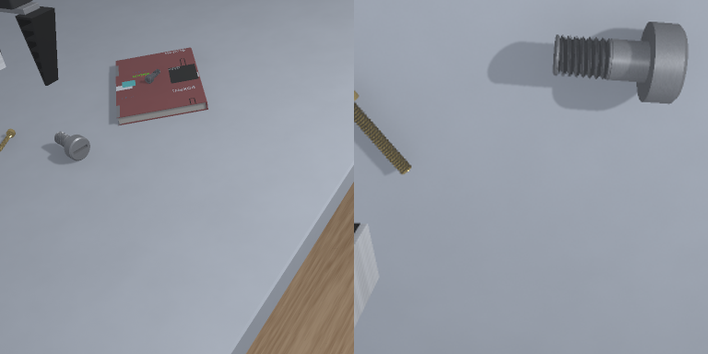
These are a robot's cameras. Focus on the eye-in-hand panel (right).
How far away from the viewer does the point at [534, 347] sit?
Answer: 29.8 cm
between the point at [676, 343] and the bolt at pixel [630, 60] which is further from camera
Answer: The point at [676, 343]
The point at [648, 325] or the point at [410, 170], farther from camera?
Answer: The point at [648, 325]
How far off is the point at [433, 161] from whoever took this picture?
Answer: 24.3 cm
